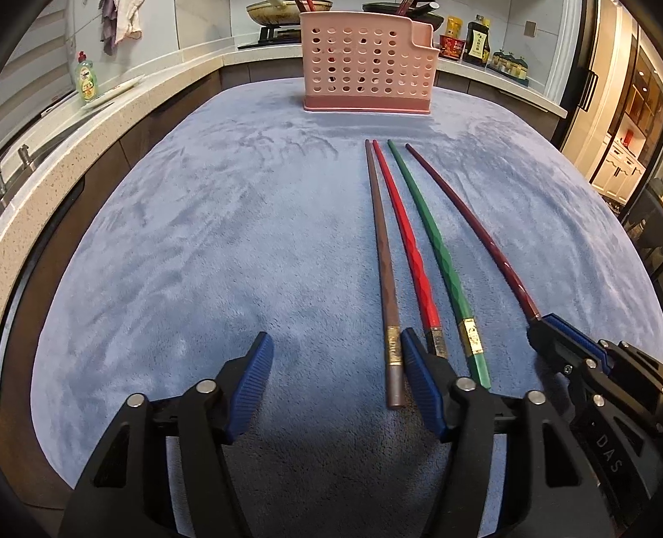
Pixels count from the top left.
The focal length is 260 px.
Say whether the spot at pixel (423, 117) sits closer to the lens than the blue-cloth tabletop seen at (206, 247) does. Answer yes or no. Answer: no
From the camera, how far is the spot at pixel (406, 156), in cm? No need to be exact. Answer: 23 cm, roughly.
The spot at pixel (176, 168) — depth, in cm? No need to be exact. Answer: Roughly 22 cm.
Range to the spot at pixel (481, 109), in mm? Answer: The depth is 379 mm.
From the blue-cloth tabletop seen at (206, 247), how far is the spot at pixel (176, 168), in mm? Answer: It comes to 137 mm.
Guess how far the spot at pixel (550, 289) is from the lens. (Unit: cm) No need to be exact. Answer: Estimated at 14 cm.
